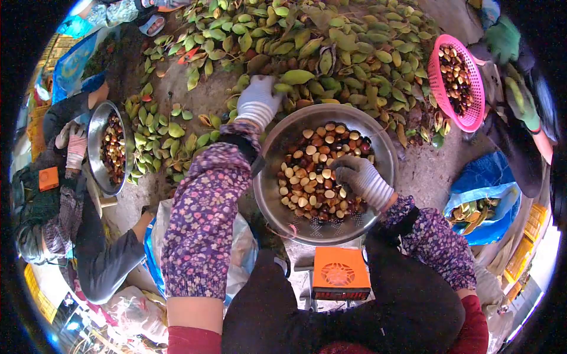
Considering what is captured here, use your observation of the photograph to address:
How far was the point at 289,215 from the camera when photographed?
1.626 ft

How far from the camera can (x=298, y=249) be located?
597 millimetres

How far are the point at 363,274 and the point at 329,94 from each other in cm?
39.3

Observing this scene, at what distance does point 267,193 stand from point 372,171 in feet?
0.900

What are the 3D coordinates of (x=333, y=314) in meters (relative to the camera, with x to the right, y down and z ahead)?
(0.122, 0.349, 0.392)

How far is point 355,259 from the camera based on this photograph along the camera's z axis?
27.5 cm

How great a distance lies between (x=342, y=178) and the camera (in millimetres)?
343

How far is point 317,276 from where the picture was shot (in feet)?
0.799

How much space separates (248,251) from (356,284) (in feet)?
1.097

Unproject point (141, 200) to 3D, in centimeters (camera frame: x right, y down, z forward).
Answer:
(-59.8, 6.2, 55.8)

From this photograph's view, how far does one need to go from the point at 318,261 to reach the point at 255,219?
28.9 cm

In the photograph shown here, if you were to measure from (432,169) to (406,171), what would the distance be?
0.125m

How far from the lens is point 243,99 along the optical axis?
32.4 centimetres

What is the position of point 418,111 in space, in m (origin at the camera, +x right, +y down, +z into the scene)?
(0.394, -0.226, 0.413)

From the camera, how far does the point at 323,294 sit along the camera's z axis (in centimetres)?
21.6

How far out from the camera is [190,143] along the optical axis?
0.460 metres

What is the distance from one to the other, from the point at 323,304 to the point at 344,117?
77.3cm

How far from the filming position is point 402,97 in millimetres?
400
